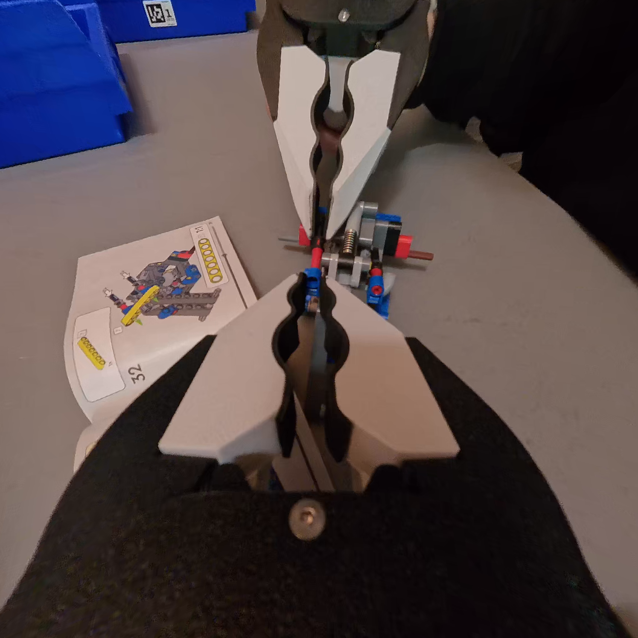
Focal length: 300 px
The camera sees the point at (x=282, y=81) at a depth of 15.9 cm.
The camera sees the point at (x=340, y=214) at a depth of 16.3 cm.
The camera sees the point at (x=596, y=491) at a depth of 15.4 cm.
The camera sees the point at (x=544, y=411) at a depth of 17.2 cm.
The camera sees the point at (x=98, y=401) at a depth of 15.3 cm.
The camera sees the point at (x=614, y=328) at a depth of 20.0 cm.
